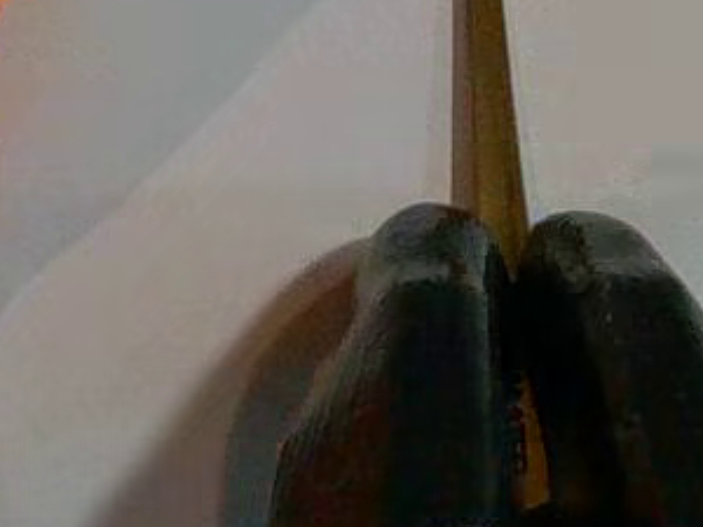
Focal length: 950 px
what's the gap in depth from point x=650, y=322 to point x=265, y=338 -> 3.3 cm
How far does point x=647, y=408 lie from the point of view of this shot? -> 6.6 cm
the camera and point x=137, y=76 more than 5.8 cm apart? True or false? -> True
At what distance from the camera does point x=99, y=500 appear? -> 10.2 cm
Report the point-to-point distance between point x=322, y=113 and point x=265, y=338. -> 2.7 cm
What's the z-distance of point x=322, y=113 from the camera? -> 11.2 cm
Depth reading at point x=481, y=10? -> 11.3 cm
